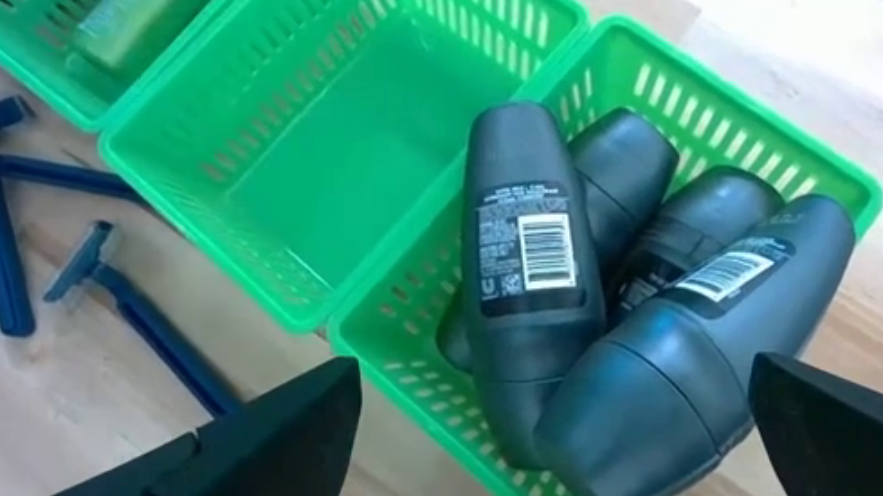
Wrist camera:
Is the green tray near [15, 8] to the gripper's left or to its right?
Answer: Left.
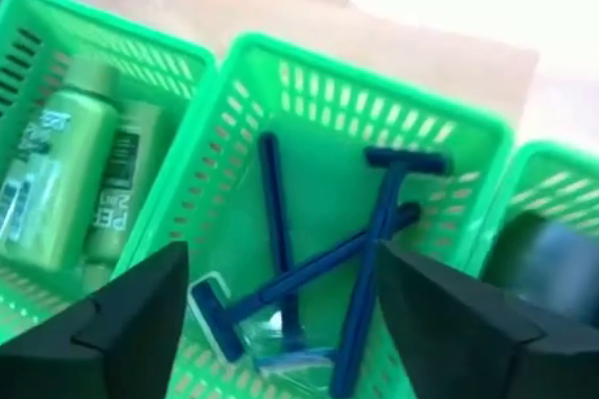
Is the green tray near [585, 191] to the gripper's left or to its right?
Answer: Right.
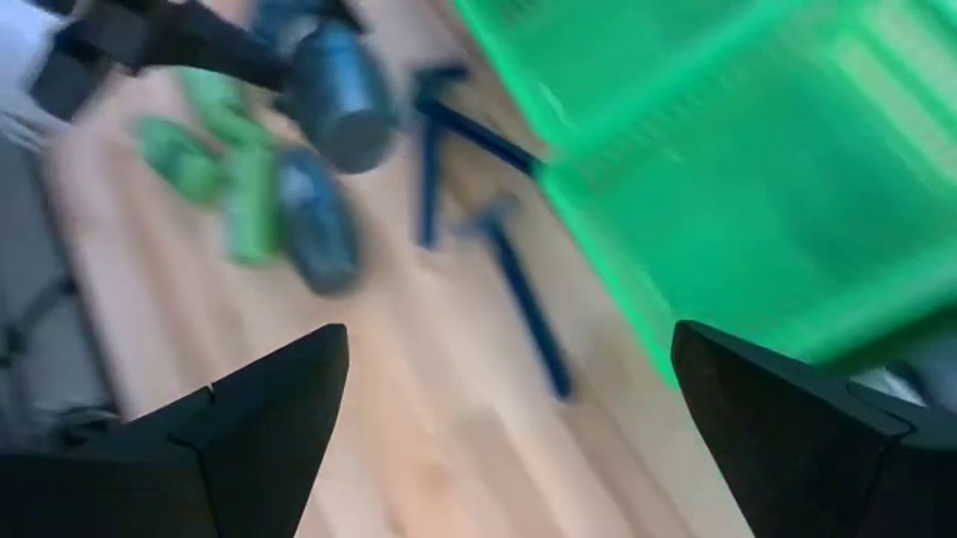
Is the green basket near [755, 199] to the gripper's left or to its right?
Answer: Right.
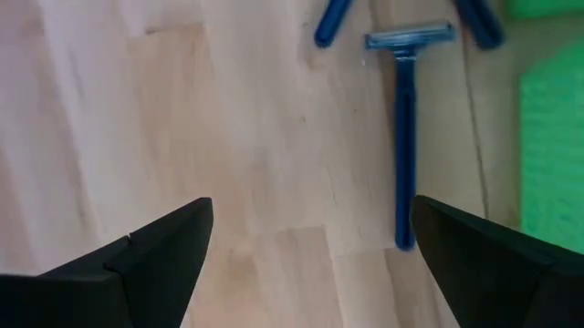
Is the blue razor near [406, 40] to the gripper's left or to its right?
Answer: Right.
